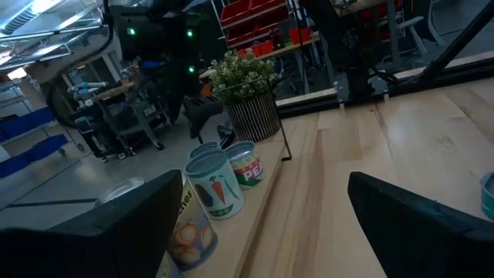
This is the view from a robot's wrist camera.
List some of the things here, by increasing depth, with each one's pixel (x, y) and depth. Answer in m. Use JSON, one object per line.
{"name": "peas can", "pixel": [193, 240], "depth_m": 0.281}
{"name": "wooden board", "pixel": [235, 235], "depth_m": 0.326}
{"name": "peas can", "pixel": [211, 174], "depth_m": 0.327}
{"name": "peas can", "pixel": [247, 165], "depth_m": 0.395}
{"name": "wooden board", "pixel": [438, 144], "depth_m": 0.416}
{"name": "potted plant", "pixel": [241, 83], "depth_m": 0.611}
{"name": "red plastic bin", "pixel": [266, 47], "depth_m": 3.180}
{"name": "wooden board", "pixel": [126, 87], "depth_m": 3.446}
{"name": "blue plastic bin", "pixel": [12, 127], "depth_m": 3.669}
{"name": "blue plastic bin", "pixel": [45, 148], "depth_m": 3.946}
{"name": "blue plastic bin", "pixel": [42, 116], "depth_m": 3.993}

